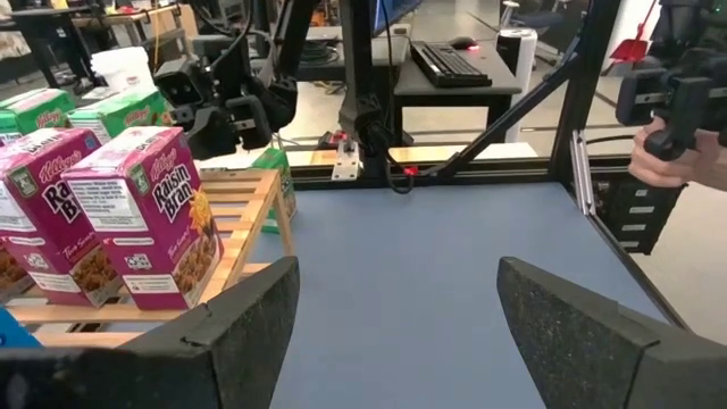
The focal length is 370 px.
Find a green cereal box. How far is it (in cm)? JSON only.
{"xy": [36, 109], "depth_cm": 33.4}
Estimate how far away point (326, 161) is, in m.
0.81
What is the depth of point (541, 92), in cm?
62.9
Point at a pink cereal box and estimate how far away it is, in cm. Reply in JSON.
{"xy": [49, 239], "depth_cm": 24.5}
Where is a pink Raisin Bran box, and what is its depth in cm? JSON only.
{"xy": [134, 181], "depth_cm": 21.7}
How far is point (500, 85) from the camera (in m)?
1.02
